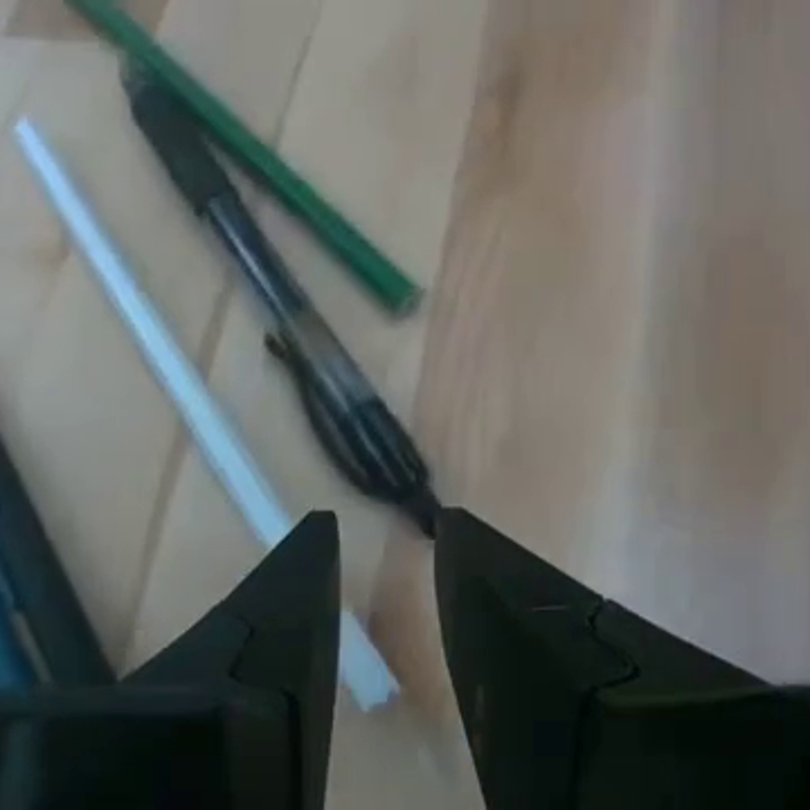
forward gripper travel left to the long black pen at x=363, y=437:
3 centimetres
